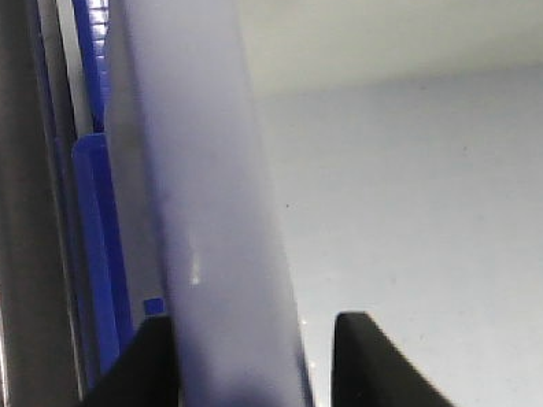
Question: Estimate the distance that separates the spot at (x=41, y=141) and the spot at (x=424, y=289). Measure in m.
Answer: Approx. 0.190 m.

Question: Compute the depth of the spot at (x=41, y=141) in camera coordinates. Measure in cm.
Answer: Approx. 31.3 cm.

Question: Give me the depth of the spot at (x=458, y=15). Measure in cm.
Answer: Approx. 28.9 cm.

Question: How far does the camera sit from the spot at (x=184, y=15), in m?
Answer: Approx. 0.107 m.

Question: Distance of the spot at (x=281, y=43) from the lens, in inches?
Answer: Approx. 10.9 in.

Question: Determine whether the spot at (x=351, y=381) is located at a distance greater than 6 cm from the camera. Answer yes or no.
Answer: Yes.

